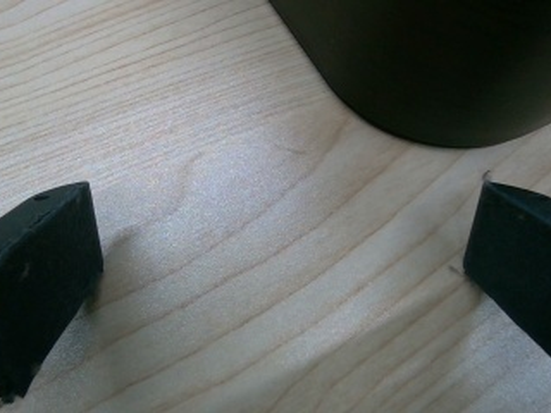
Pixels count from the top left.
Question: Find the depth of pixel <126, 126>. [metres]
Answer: 0.111

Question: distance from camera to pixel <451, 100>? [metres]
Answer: 0.092

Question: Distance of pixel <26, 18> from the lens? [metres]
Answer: 0.124

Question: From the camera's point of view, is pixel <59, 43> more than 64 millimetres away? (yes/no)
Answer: Yes

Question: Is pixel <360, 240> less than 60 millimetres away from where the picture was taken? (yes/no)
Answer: No

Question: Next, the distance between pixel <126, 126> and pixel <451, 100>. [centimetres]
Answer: 8.9

